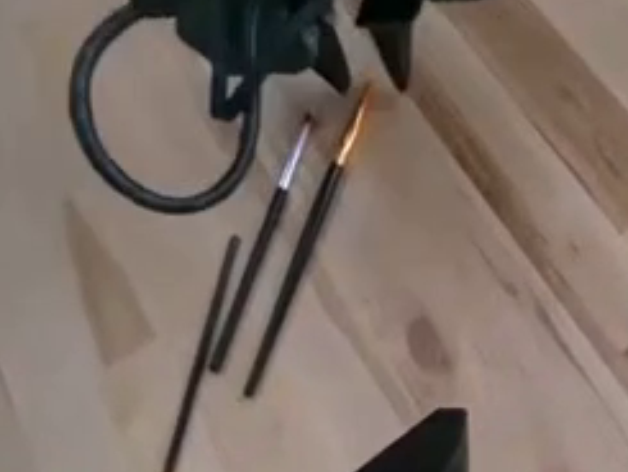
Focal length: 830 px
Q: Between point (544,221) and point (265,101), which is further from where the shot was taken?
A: Point (265,101).
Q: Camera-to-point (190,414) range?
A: Approximately 0.436 m.
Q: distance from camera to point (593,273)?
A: Approximately 0.387 m.
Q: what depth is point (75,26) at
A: Approximately 0.574 m.
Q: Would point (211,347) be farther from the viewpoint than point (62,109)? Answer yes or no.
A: No.
